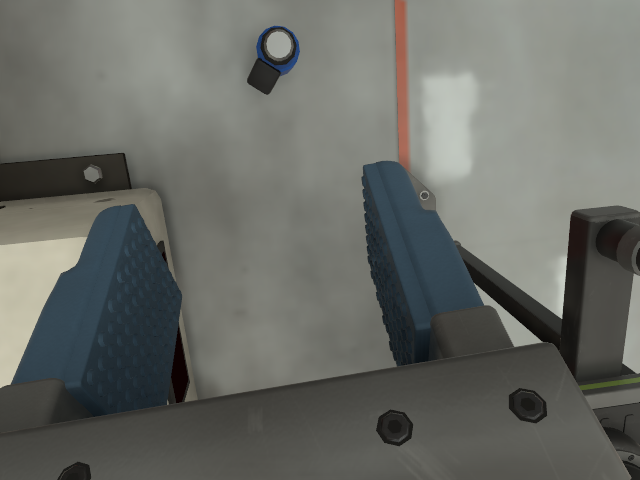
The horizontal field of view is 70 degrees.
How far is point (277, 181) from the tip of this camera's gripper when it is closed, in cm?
18.2

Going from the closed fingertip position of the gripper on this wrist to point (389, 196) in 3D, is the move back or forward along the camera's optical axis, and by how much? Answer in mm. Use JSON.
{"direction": "back", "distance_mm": 25}

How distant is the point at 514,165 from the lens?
1.265 meters

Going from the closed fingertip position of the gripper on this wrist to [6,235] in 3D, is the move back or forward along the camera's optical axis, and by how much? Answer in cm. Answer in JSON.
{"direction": "forward", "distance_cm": 6.0}

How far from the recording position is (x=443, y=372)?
2.56 inches

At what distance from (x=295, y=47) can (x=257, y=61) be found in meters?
0.022

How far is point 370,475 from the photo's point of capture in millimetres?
56

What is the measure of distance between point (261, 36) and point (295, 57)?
19mm

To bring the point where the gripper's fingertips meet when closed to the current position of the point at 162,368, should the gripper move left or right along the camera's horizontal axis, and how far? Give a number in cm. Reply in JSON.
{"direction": "left", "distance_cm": 2.4}

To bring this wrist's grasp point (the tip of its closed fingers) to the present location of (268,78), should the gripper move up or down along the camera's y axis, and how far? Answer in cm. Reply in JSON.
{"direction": "up", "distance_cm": 8.2}

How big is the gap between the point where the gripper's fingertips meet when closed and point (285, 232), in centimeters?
18.8

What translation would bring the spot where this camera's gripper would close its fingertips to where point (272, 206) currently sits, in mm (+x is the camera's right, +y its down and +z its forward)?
(-16, -22, 182)

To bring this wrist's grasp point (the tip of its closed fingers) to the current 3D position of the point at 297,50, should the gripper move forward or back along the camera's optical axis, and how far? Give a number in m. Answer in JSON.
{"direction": "forward", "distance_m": 0.100}

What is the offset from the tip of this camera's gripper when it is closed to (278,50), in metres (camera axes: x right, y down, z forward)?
(-0.003, -0.088, 0.084)

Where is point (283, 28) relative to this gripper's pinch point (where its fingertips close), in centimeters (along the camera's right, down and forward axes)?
(-0.1, -9.9, 8.6)

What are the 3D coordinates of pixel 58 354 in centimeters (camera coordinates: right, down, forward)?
(-4.8, 2.1, 8.4)

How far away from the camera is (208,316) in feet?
1.081

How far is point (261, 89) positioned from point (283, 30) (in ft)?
0.114

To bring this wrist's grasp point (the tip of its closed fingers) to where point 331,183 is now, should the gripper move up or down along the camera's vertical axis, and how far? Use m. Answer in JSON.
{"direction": "up", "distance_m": 0.037}

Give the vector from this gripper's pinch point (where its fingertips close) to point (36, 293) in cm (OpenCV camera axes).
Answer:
(-10.2, 2.3, 6.0)
